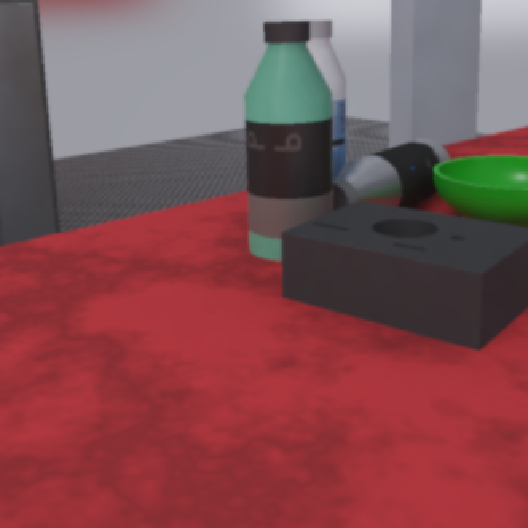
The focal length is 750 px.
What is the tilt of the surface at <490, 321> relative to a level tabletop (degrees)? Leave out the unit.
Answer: 90
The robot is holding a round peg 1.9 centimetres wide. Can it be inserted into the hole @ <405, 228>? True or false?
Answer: True
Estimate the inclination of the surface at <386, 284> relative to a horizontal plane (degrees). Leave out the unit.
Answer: 90
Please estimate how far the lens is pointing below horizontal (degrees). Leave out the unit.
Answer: 19
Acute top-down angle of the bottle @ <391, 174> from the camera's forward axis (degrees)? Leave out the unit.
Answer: 40
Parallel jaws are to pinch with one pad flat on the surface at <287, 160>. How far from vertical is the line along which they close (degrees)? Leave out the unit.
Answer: 90
